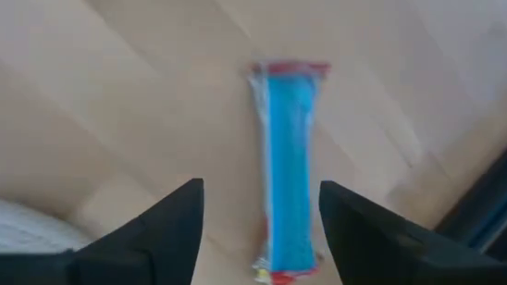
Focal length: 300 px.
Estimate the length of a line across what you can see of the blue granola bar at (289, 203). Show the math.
True span ~ 13.9 cm
Edge pixels: (289, 60), (289, 284)
Span in pixels = 284 - 60 = 224 px
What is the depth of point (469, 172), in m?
0.217
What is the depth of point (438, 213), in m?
0.216
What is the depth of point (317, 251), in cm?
19.6
